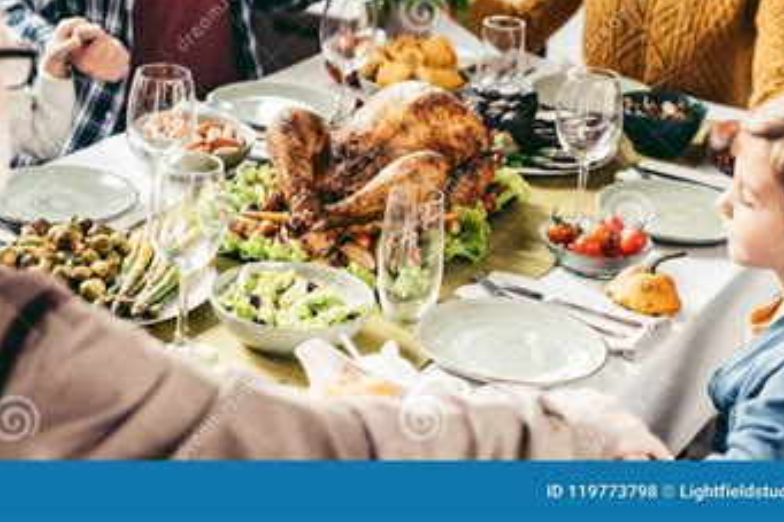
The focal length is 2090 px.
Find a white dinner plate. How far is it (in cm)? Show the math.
Pixel: (511, 341)
Endpoints: (417, 329), (605, 355)
Size in pixels = √((605 - 417)² + (355 - 329)²) = 190 px
Physical size ≈ 22.5 cm
Distance from the camera = focal length · physical size / size in pixels = 2090 · 22.5 / 190 = 247.5 cm
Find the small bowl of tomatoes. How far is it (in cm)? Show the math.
Pixel: (596, 244)
Endpoints: (541, 238), (651, 247)
Size in pixels = √((651 - 541)² + (247 - 238)²) = 110 px
Physical size ≈ 14.2 cm
Distance from the camera = focal length · physical size / size in pixels = 2090 · 14.2 / 110 = 269.8 cm
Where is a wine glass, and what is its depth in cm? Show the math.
Pixel: (189, 228)
Endpoints: (187, 352), (191, 152)
Size in pixels = √((191 - 187)² + (352 - 152)²) = 200 px
Physical size ≈ 22.6 cm
Distance from the camera = focal length · physical size / size in pixels = 2090 · 22.6 / 200 = 236.2 cm
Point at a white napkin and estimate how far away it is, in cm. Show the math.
Pixel: (585, 300)
Endpoints: (458, 288), (654, 334)
Size in pixels = √((654 - 458)² + (334 - 288)²) = 201 px
Physical size ≈ 25.1 cm
Distance from the camera = focal length · physical size / size in pixels = 2090 · 25.1 / 201 = 261.0 cm
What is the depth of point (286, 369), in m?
2.391
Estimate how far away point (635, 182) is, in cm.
294.0
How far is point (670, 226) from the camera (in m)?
2.814
